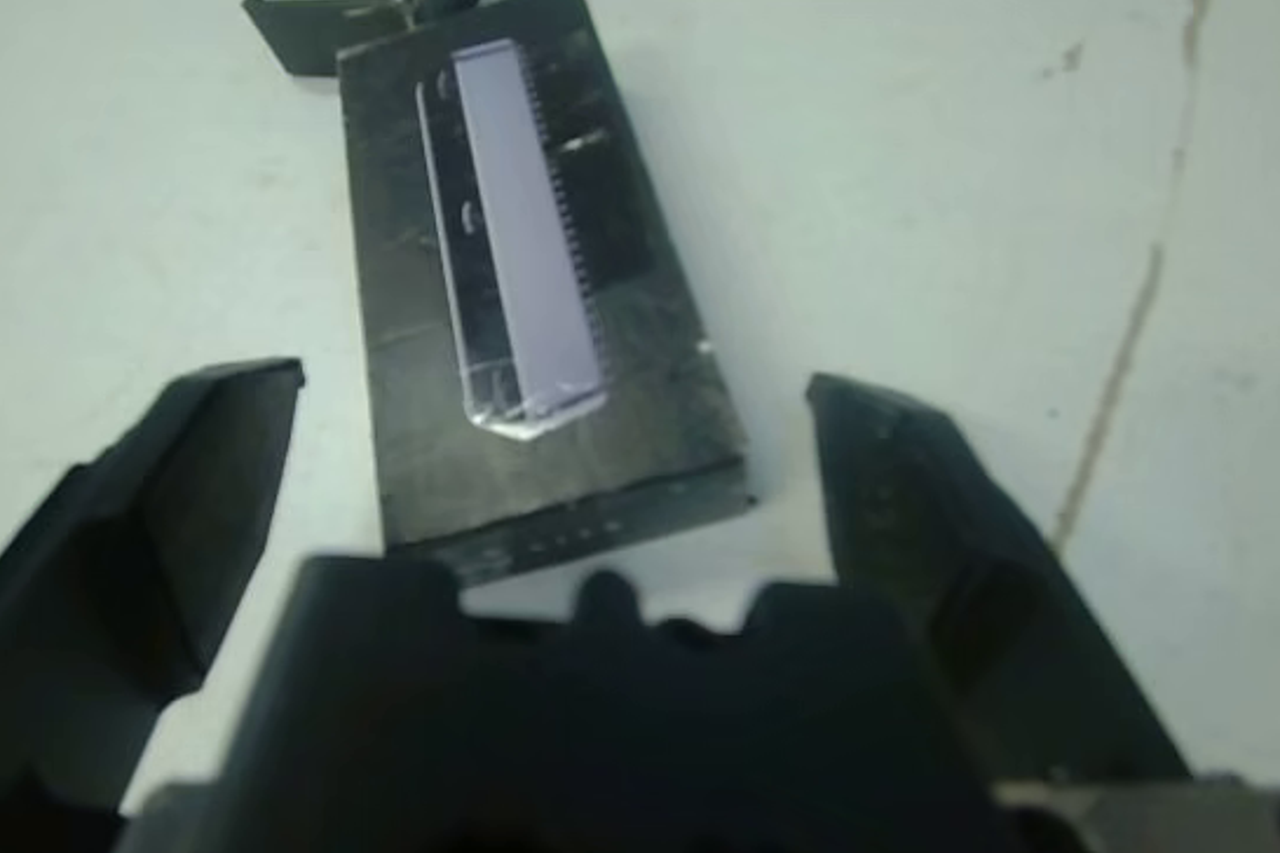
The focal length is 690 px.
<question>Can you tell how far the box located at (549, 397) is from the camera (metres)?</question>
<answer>0.102 metres</answer>
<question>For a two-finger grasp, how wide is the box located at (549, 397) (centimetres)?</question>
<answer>5.2 centimetres</answer>
